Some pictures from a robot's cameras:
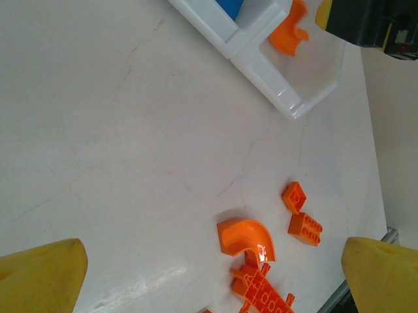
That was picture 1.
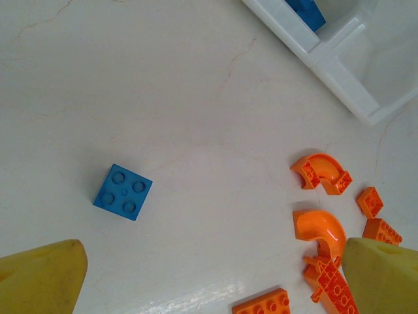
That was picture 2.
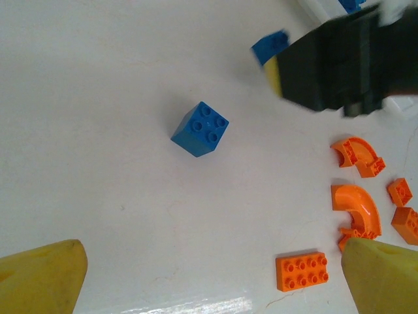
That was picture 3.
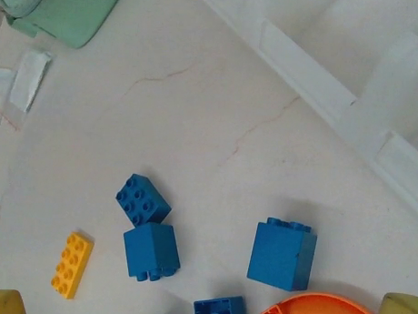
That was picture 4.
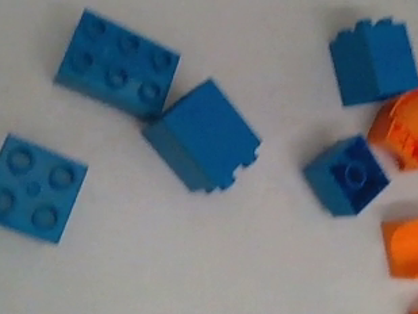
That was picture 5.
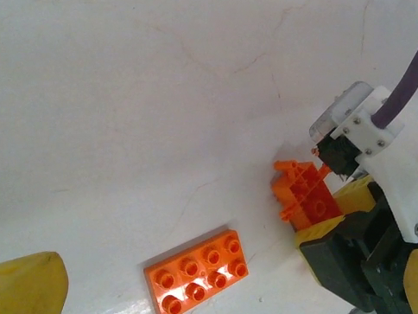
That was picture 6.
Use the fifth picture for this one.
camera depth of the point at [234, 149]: 0.237 metres
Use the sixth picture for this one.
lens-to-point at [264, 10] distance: 0.269 metres
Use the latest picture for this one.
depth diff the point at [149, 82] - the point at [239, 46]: -0.037 metres
